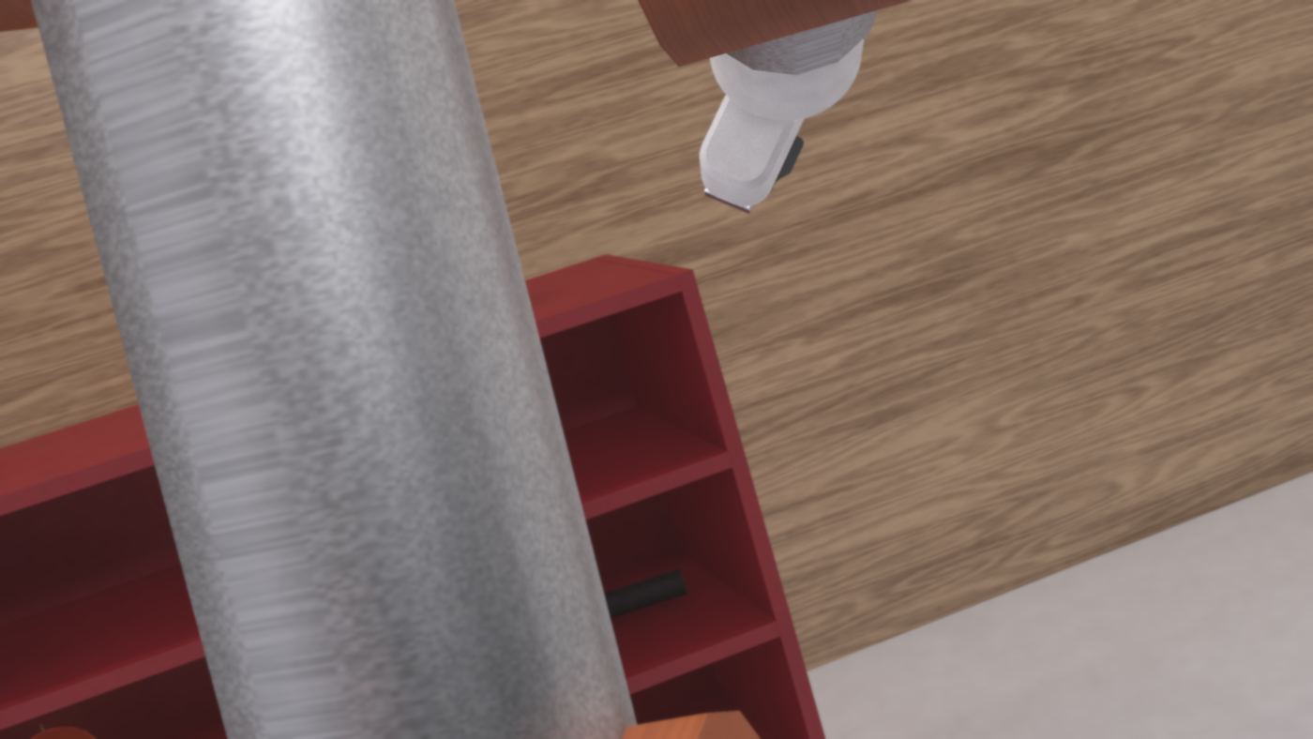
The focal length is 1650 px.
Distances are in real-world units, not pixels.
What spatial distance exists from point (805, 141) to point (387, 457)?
2273mm

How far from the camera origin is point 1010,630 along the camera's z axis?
2.517 meters

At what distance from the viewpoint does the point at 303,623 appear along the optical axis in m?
0.261

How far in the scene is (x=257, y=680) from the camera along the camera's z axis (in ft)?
0.875

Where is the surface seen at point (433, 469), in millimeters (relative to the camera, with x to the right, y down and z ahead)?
(-36, 16, 263)

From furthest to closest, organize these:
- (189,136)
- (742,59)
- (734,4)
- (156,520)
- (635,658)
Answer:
1. (156,520)
2. (635,658)
3. (742,59)
4. (734,4)
5. (189,136)

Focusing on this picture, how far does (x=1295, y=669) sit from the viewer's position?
2.140 meters

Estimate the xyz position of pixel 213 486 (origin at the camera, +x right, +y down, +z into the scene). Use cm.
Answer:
(-7.1, 1.9, 26.4)

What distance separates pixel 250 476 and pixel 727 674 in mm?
1469

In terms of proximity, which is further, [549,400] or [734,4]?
[734,4]

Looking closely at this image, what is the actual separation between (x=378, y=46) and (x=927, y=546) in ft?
7.955

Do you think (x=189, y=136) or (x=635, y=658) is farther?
(x=635, y=658)

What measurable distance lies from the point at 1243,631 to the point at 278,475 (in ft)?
7.340

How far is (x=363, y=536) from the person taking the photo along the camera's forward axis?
260 mm

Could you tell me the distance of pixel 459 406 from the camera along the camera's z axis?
0.873 ft

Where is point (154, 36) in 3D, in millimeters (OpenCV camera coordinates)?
(-78, -52, 256)

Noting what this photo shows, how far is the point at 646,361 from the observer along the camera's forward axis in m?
1.585

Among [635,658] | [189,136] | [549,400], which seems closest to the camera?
[189,136]

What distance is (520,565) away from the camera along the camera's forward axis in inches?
10.65

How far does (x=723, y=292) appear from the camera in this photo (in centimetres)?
247.9

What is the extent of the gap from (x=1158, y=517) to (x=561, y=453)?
8.508 feet

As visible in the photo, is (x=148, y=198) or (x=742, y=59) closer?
(x=148, y=198)

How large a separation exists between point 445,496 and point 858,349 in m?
2.312
